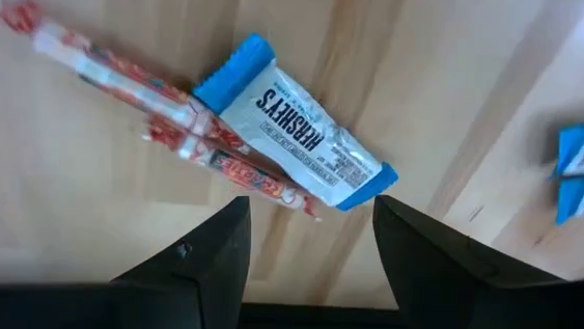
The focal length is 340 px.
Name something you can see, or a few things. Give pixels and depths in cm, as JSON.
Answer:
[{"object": "candy bar", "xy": [292, 137], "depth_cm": 13.5}]

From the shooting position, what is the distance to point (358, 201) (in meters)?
0.162

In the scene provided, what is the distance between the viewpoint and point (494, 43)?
0.133 metres

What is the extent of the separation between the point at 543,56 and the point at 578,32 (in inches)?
0.56

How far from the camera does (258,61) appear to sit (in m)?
0.119

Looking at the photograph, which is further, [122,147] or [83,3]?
[122,147]

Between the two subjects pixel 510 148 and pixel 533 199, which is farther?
pixel 533 199

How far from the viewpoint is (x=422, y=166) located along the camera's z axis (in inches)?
6.62

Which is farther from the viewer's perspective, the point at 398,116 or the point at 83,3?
the point at 398,116

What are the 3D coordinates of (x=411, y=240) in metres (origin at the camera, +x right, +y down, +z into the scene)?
(0.029, 0.019, 0.083)

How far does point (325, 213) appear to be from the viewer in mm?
181

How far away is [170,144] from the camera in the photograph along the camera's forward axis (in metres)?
0.138

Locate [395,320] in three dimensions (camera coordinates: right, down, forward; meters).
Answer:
(0.074, 0.111, 0.243)

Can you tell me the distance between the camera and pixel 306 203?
16.5cm

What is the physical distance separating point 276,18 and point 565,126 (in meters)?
0.149

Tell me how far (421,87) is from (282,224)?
0.097m

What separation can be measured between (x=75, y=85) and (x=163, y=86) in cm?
3.5

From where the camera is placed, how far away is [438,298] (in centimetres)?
7.3
